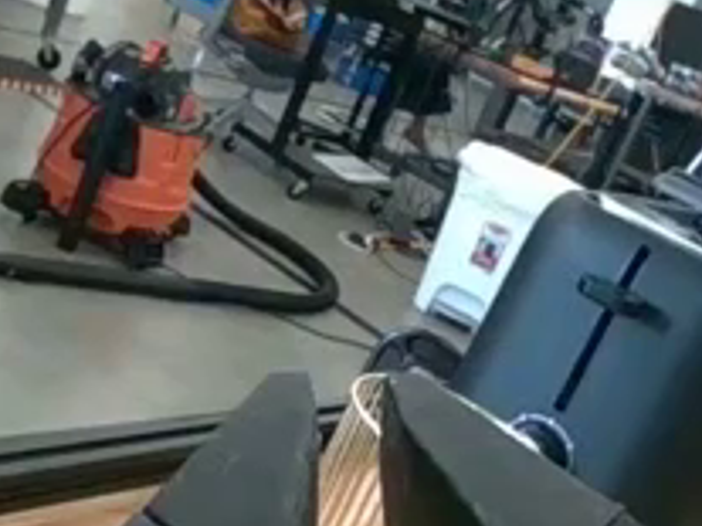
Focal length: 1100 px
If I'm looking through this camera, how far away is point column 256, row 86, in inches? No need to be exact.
194 inches.
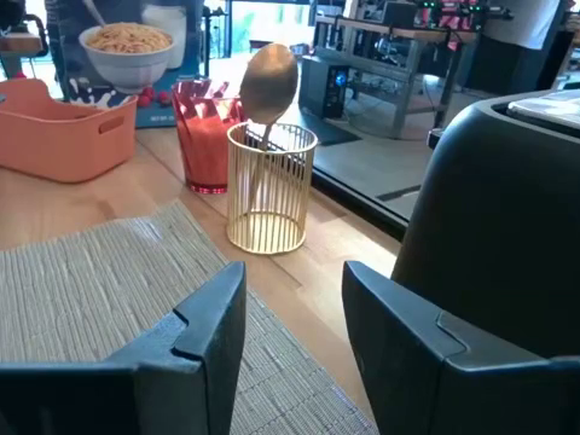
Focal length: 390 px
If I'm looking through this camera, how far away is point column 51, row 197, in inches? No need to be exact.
16 inches.
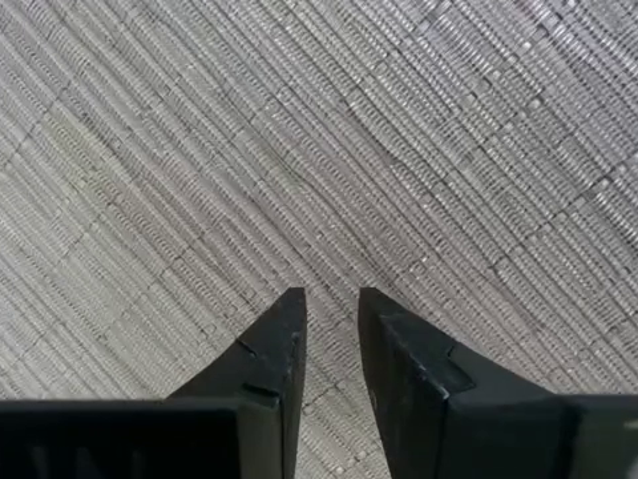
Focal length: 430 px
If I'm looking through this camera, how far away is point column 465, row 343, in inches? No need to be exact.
5 inches.
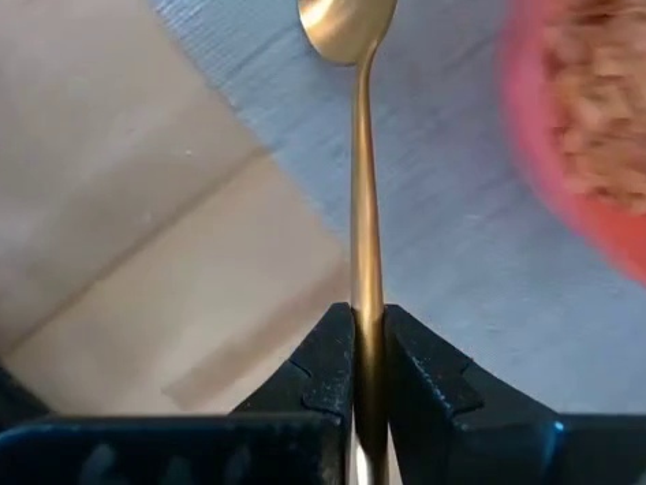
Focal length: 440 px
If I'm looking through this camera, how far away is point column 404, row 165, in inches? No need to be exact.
7 inches.
